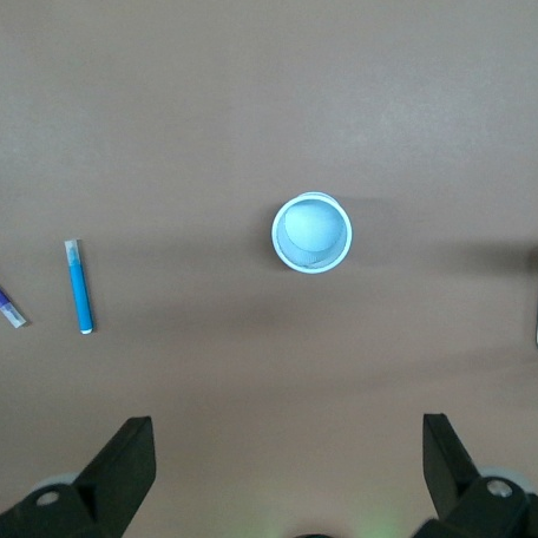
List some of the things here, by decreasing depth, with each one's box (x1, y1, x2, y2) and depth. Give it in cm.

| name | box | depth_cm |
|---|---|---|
| blue marker | [65, 240, 93, 334] | 61.5 |
| light blue cup | [271, 192, 353, 274] | 59.9 |

